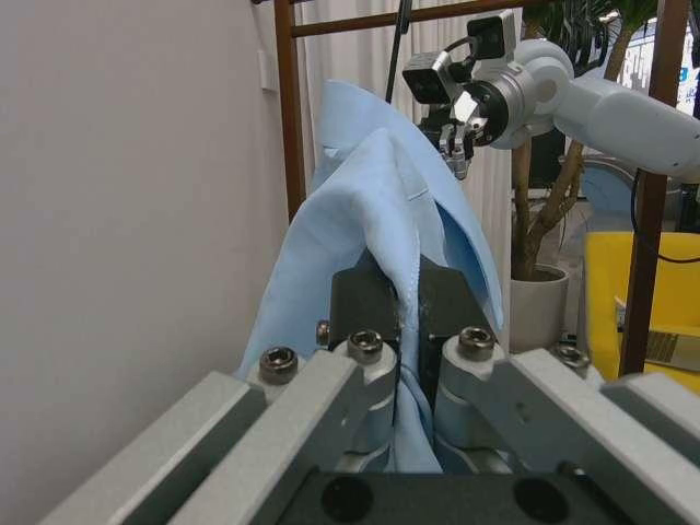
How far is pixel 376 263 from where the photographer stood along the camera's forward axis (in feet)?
0.555

